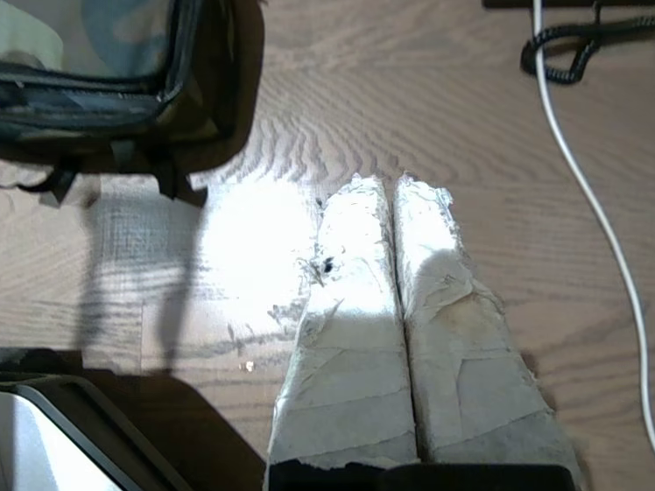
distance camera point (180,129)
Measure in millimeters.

548 millimeters.

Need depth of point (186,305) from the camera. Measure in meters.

0.630 meters.

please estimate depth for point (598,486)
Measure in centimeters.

60.0 centimeters.

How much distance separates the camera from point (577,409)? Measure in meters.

0.603 meters.

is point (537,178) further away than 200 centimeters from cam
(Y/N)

N.

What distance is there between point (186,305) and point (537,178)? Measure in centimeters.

41.4 centimeters.

